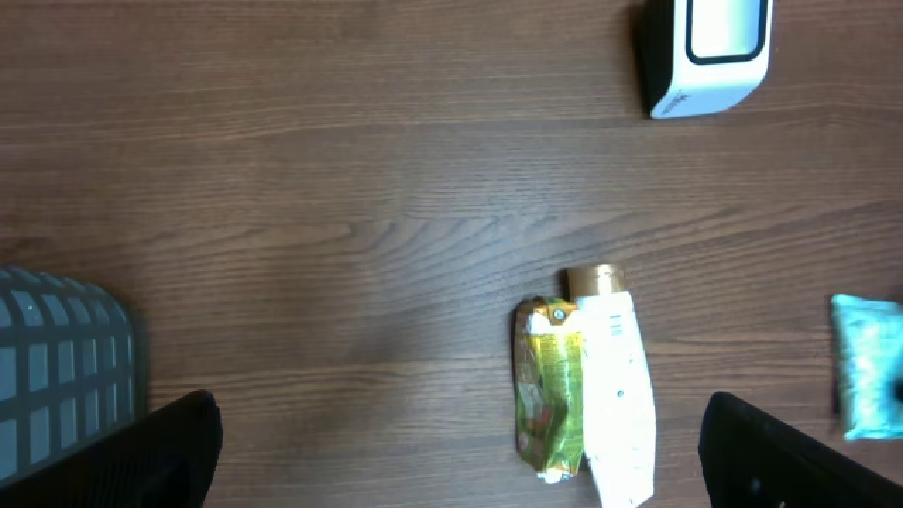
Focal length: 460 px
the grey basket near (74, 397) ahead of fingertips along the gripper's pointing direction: 0.140 m.
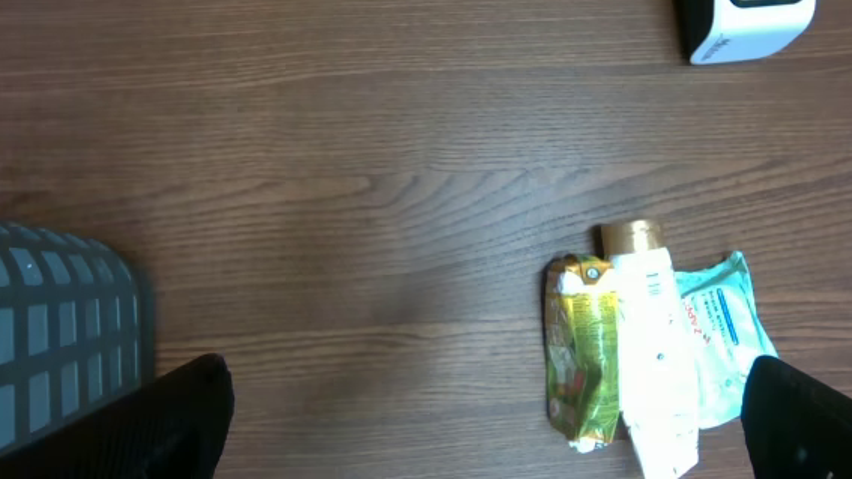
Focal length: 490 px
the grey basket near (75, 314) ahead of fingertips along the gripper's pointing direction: 0.154 m.
